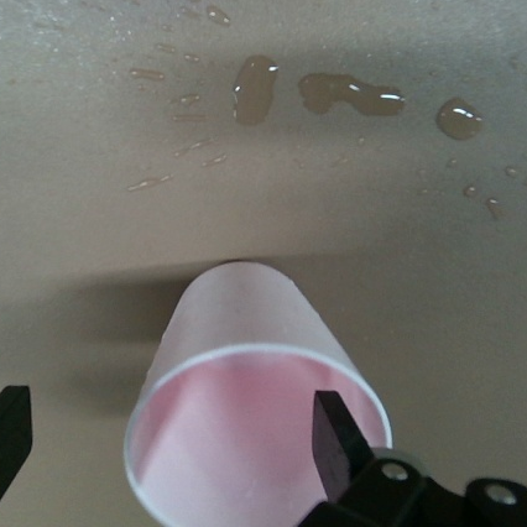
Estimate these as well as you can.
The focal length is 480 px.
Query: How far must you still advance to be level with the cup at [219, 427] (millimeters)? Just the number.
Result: 24
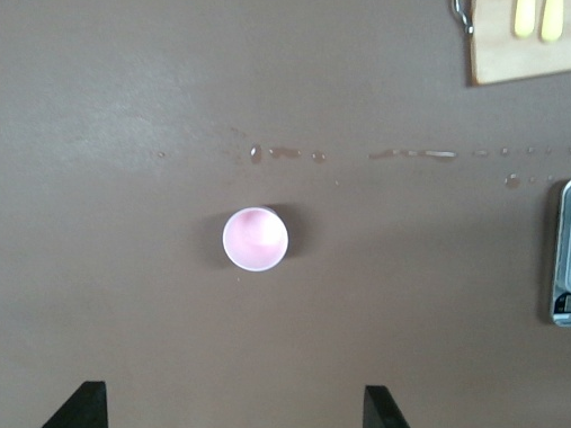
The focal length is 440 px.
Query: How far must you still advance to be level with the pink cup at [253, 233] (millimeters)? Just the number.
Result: 442
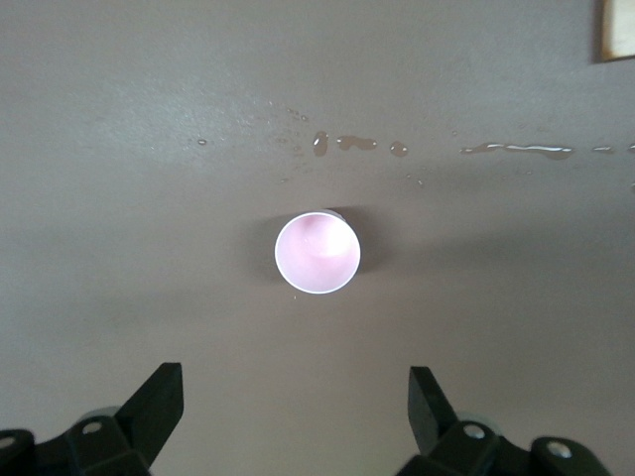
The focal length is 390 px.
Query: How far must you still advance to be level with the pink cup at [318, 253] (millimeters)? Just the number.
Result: 272
